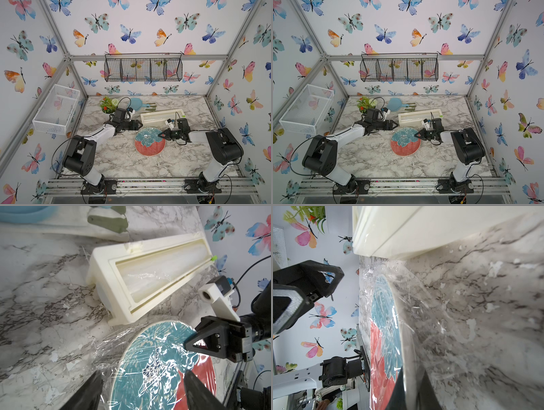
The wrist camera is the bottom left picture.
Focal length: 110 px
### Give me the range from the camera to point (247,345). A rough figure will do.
Looks like 19 centimeters.

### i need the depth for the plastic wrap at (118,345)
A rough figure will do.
Roughly 20 centimeters.

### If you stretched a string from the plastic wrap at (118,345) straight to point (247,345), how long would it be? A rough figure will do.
Best guess: 23 centimeters.

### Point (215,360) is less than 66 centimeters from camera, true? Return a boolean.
True

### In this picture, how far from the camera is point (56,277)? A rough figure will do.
Approximately 18 centimeters.

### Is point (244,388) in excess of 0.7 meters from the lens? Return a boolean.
False

